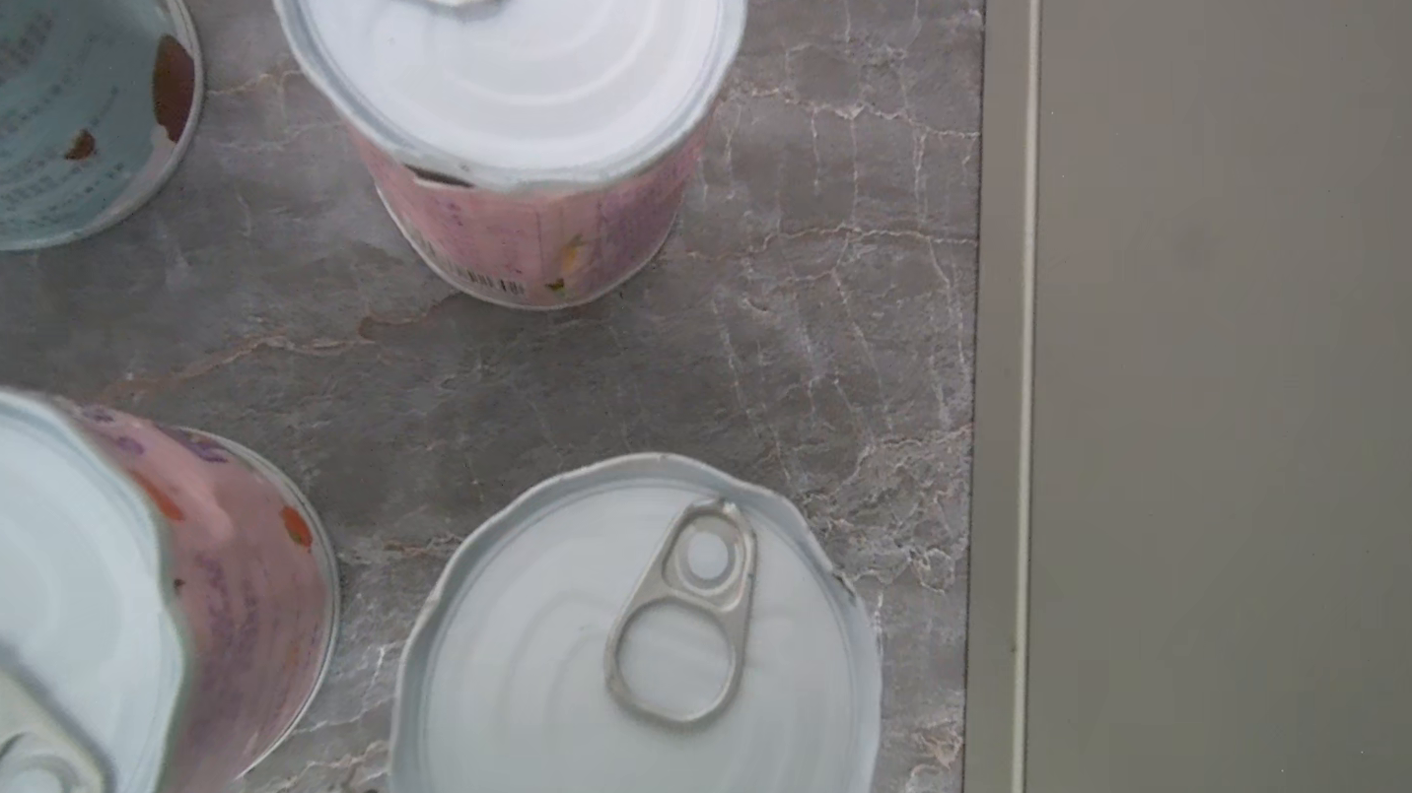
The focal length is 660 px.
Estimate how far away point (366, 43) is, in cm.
10.0
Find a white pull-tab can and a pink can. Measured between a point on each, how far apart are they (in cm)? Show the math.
White pull-tab can: at (634, 732), depth: about 10.0 cm
Pink can: at (521, 77), depth: about 10.4 cm
Difference across the image: about 9.7 cm
Depth difference = 10.4 - 10.0 = 0.4 cm
Distance = sqrt(difference across the image^2 + depth difference^2) = sqrt(9.7^2 + 0.4^2) = 9.7 cm
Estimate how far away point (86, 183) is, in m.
0.131
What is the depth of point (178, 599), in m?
0.090
